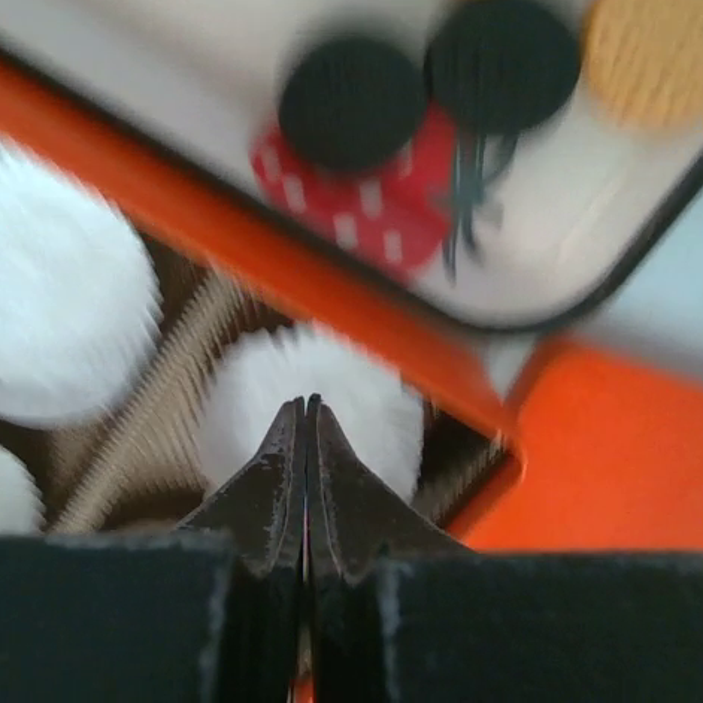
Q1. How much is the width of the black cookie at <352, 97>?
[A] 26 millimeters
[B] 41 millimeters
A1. B

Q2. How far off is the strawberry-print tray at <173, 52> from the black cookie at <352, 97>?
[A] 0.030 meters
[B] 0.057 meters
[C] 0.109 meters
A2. B

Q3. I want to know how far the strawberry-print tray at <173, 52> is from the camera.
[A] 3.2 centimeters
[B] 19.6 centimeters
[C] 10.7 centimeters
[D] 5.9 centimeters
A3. B

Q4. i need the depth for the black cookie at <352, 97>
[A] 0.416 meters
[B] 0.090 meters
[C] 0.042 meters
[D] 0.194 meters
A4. D

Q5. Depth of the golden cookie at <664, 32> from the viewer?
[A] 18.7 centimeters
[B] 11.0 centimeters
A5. A

